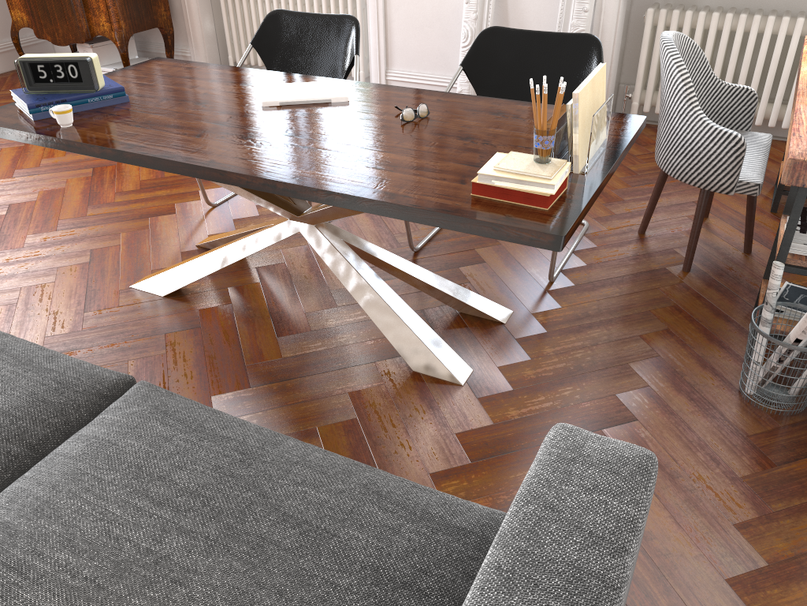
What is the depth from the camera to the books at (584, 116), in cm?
203.1
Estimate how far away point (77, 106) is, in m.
2.641
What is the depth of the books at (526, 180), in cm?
185.4
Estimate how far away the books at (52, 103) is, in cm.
263.1
